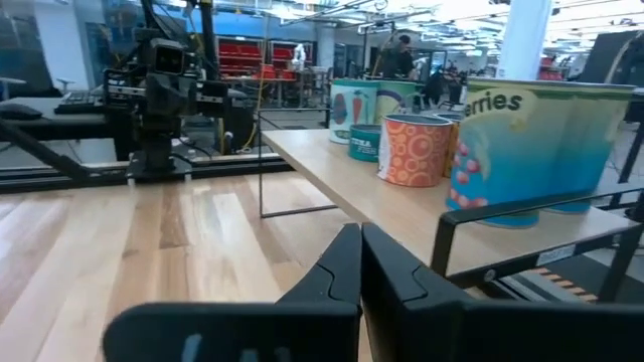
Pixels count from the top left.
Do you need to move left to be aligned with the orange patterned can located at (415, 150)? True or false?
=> false
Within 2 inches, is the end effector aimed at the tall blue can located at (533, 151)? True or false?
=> false
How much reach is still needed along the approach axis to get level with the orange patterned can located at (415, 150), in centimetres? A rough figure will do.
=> 19 centimetres forward.
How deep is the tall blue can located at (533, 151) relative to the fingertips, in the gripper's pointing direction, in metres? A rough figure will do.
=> 0.12 metres.
